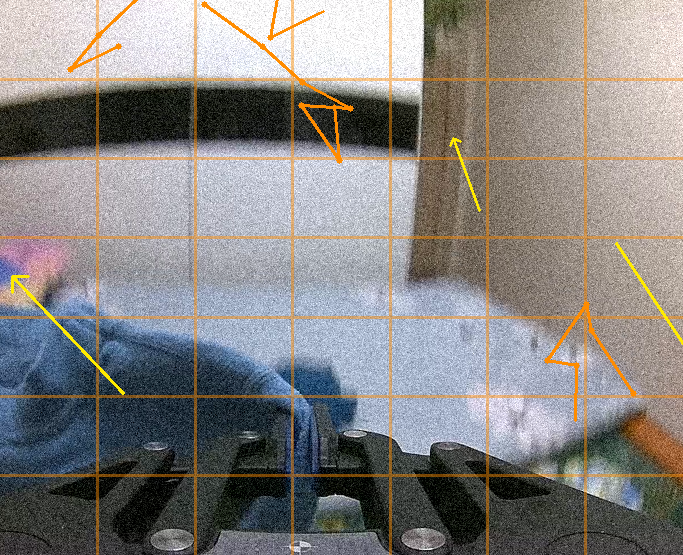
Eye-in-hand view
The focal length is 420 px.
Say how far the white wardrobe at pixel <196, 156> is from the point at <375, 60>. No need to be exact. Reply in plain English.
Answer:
About 0.9 m apart.
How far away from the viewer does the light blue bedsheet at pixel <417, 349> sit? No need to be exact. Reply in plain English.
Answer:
About 1.1 m from the camera.
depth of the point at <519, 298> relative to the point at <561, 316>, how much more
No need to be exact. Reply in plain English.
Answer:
The point at <519, 298> sits 0.4 m further back.
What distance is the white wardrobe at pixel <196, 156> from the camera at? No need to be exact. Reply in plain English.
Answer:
Estimated at 1.7 m.
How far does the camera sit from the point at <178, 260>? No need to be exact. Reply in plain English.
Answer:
Approximately 1.8 m.
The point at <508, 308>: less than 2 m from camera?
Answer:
No.
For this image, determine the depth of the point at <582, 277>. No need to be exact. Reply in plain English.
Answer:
The point at <582, 277> sits about 2.2 m away.
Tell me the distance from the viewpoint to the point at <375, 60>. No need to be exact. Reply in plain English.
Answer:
Roughly 1.8 m from the viewpoint.
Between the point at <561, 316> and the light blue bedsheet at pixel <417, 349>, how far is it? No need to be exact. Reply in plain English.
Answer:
1.7 m or so.
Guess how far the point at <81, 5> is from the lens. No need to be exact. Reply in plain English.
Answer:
Depth: 1.3 m.
